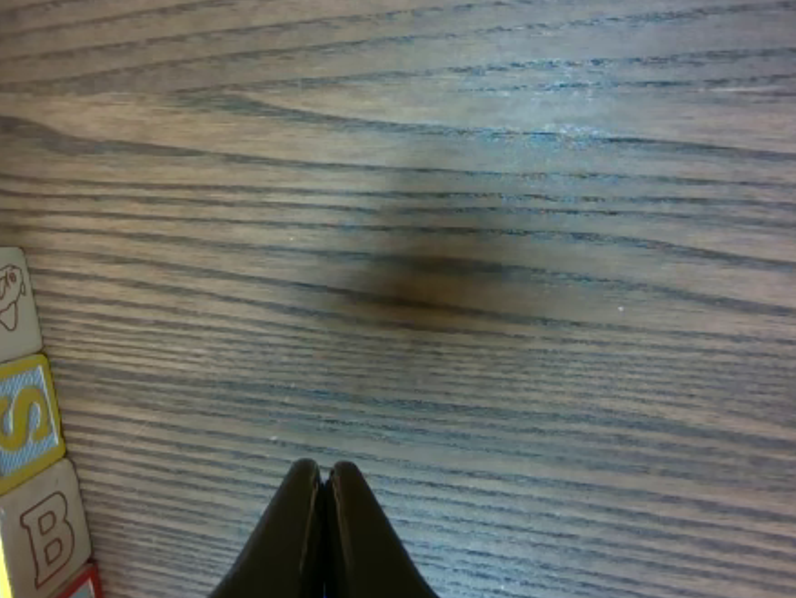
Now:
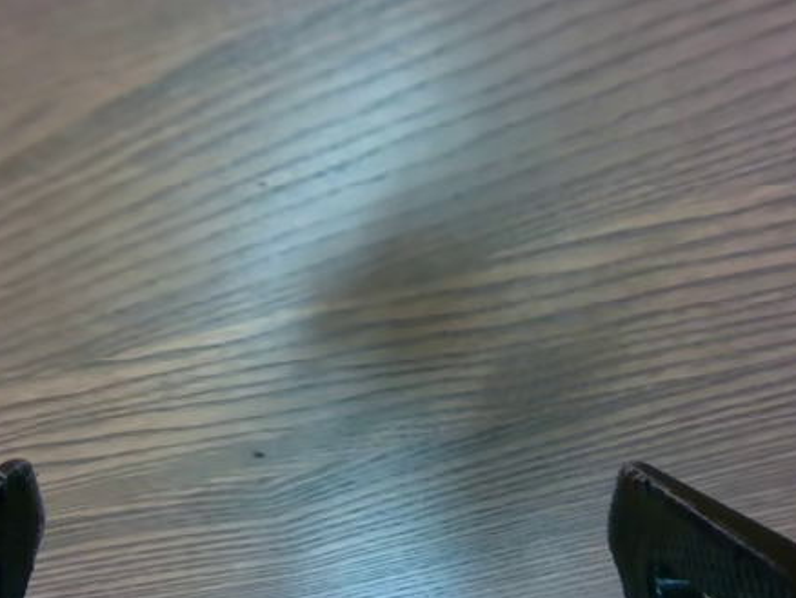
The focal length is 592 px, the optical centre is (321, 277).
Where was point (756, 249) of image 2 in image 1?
out of view
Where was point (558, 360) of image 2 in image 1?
out of view
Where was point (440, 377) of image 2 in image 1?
out of view
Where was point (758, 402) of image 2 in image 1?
out of view
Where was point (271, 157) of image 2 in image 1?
out of view
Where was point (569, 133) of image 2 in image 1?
out of view
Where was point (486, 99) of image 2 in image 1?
out of view
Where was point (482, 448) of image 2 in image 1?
out of view
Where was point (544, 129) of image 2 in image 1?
out of view
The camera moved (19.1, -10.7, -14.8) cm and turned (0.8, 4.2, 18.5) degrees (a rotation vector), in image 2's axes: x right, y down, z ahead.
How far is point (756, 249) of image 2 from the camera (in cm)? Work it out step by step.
Same point in image 1: out of view, so can't triangulate
Estimated depth ≈ 23.8 cm
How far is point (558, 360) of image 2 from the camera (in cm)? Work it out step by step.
Same point in image 1: out of view, so can't triangulate
Estimated depth ≈ 25.2 cm
